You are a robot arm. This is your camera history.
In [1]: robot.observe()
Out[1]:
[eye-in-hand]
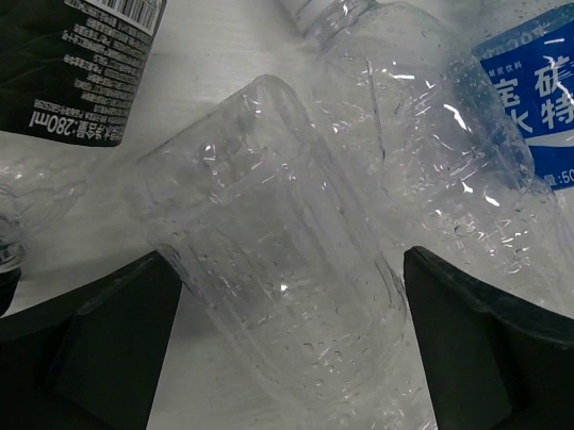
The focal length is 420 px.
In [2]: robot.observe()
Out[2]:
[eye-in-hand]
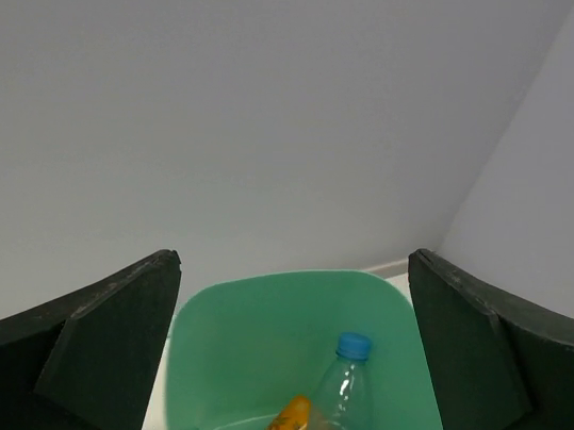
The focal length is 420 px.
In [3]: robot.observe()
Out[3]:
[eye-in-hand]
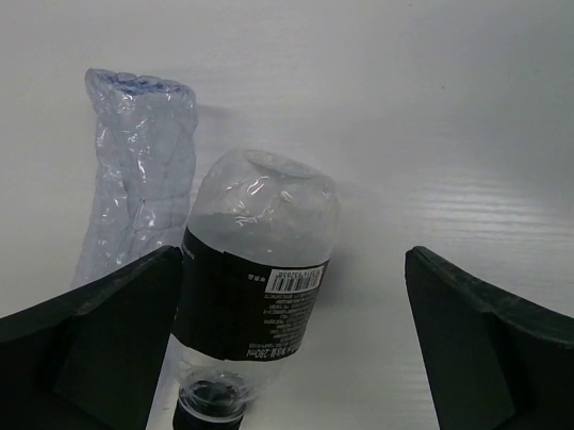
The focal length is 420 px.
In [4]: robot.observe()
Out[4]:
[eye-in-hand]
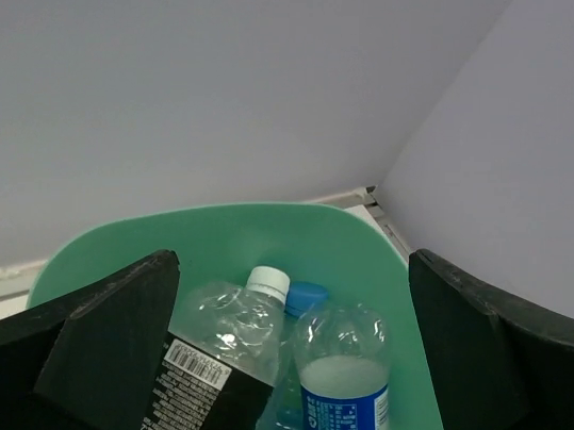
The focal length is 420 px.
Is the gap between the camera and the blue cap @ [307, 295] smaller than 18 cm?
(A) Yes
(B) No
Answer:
B
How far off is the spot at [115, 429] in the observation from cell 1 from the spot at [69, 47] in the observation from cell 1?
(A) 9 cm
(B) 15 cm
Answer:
A
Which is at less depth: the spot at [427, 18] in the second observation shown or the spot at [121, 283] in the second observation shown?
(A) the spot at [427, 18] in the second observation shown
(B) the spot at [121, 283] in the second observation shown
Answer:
B
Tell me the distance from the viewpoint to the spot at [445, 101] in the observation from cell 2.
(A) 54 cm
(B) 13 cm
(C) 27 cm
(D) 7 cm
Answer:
A
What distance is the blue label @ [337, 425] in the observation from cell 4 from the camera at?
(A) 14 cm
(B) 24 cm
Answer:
B
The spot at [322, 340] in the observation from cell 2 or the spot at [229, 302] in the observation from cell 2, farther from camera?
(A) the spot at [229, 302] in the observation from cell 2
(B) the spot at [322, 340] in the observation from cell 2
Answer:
B
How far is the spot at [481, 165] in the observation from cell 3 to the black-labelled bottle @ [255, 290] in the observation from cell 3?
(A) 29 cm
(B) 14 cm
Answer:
B
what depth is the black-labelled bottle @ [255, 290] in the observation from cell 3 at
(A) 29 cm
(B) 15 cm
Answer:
B
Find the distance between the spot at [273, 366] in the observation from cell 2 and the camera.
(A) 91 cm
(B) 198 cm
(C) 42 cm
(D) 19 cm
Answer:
C
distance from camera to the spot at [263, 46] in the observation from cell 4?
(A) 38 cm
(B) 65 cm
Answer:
A
